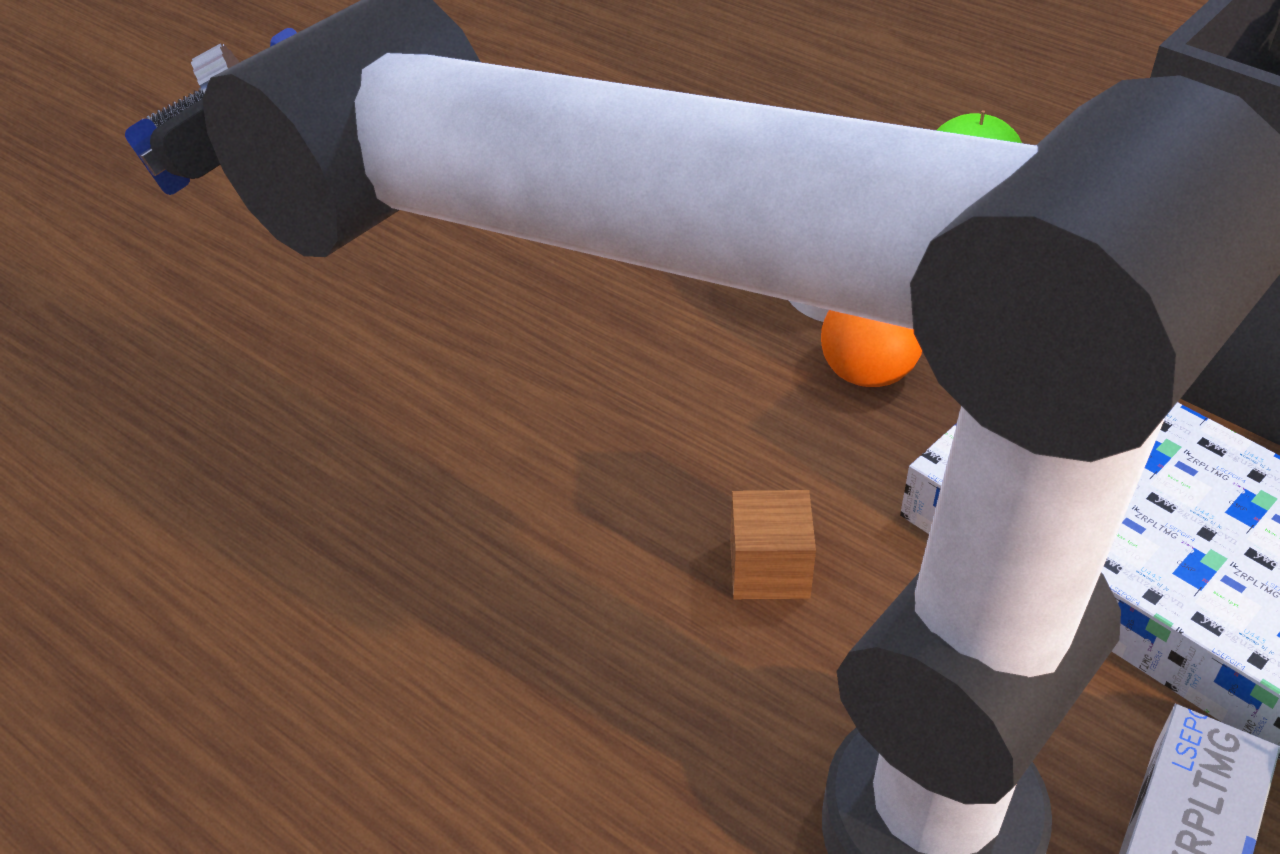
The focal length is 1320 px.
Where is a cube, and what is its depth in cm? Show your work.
Pixel: (772, 544)
Endpoints: (773, 490), (773, 598)
Apparent size = 598 - 490 = 108 px
Physical size ≈ 5.9 cm
Distance = focal length × physical size / apparent size = 1320 × 5.9 / 108 = 72.1 cm
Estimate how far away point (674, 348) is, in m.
0.874
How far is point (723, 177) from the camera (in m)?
0.410
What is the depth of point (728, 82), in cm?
110.0
